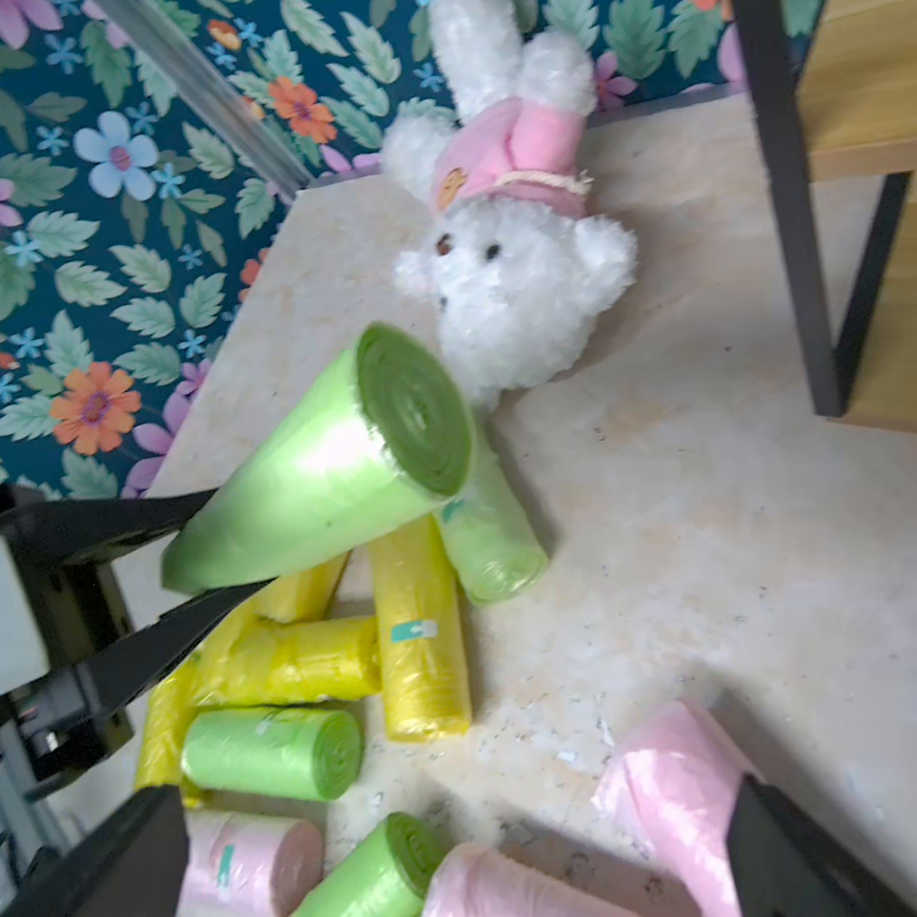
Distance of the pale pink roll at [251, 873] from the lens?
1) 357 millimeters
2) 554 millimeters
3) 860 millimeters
1
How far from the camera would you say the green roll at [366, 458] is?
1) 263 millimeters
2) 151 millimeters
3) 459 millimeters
2
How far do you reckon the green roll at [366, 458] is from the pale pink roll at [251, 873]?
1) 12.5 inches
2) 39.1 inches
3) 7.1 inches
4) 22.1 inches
1
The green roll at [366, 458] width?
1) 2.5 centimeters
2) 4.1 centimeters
2
